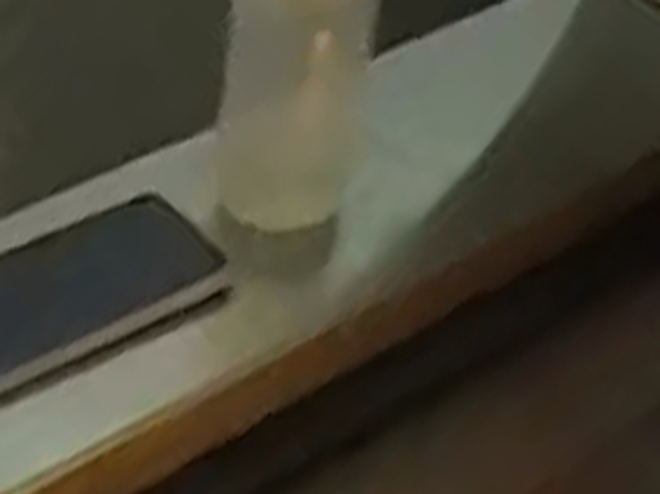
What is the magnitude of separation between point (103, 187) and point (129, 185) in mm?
14

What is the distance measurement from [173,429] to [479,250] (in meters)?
0.213

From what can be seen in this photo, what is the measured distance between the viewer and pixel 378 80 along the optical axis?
99.2cm

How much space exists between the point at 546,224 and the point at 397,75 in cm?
15.9

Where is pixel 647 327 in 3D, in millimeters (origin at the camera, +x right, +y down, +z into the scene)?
(194, 49, 992)

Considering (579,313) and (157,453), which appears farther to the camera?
(579,313)

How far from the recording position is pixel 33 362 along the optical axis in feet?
2.479

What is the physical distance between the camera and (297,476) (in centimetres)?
83.4

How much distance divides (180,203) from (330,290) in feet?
0.318

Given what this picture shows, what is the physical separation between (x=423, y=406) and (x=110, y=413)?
208mm

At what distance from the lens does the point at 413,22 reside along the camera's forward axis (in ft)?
3.238

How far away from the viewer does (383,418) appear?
0.872 m

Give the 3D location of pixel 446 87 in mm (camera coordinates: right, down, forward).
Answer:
(76, -105, 1041)

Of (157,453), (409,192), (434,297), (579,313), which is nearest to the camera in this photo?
(157,453)

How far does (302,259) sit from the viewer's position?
0.842m

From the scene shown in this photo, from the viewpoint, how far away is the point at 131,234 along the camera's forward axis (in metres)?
0.821

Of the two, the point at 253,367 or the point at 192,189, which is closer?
the point at 253,367

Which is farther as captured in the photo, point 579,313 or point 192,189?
point 579,313

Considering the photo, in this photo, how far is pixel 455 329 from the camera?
922mm

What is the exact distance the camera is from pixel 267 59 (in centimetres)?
79.4

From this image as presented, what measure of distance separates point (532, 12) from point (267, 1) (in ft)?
1.099

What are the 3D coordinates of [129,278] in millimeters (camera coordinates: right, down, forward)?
(-102, 16, 798)

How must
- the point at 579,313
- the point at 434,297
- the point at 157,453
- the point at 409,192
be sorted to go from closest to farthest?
the point at 157,453, the point at 434,297, the point at 579,313, the point at 409,192
